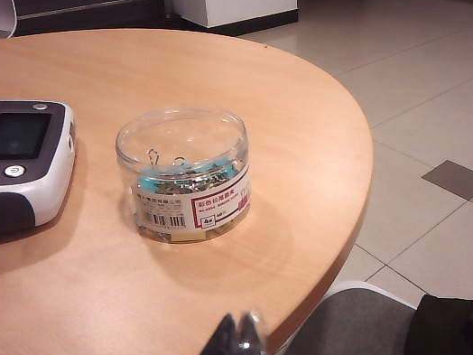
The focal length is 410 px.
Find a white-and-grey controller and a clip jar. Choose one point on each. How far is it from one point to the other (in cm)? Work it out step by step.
White-and-grey controller: at (19, 166), depth ≈ 31.4 cm
Clip jar: at (183, 175), depth ≈ 28.0 cm
Offset in the image plane ≈ 13.2 cm
Depth offset = 31.4 − 28.0 = 3.4 cm
Straight-line distance = √(offset in the image plane² + depth offset²) = √(13.2² + 3.4²) = 13.6 cm
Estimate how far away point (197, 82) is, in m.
0.561
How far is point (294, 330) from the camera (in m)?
0.259
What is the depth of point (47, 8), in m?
2.748
